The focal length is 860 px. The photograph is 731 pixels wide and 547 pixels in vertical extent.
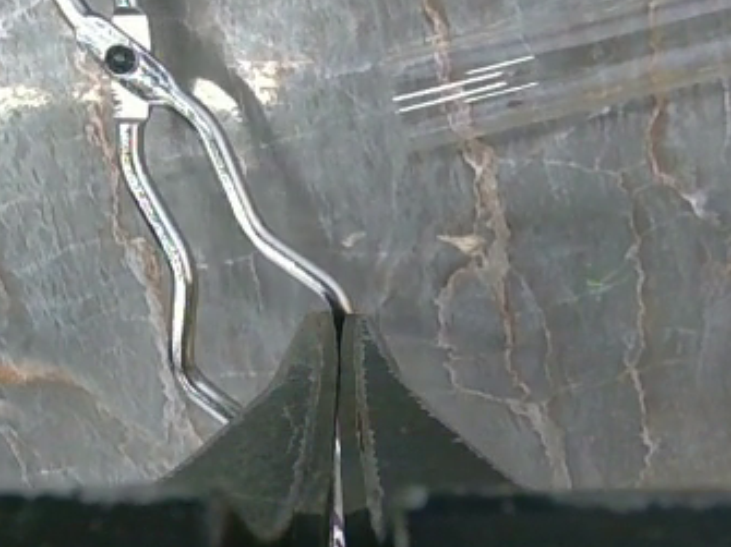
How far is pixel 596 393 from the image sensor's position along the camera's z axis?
182mm

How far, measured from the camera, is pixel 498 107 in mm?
162

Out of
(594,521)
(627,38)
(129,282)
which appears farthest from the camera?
(129,282)

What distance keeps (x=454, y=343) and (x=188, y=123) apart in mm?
70

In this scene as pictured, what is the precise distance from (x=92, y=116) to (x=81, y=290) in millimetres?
37

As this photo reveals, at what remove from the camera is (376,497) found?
0.255 ft

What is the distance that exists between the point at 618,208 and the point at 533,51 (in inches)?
1.39

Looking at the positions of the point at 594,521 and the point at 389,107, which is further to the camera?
the point at 389,107

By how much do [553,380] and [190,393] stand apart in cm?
7.7

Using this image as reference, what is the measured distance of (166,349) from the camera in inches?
7.16

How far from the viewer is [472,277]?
0.570 ft

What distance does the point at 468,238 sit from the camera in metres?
0.171

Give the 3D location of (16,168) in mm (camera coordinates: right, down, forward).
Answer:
(-70, -21, 170)

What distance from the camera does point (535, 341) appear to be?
17.8cm

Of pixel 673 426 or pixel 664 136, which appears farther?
pixel 673 426

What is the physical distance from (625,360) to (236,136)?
0.301ft

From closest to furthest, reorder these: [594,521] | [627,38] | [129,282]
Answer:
[594,521], [627,38], [129,282]

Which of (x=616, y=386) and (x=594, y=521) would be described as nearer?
(x=594, y=521)

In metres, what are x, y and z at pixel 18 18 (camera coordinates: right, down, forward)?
(-0.067, -0.049, 0.160)

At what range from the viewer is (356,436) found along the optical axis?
0.315 ft

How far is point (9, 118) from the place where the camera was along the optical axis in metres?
0.166

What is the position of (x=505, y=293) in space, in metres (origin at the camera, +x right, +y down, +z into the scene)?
(0.028, 0.004, 0.175)
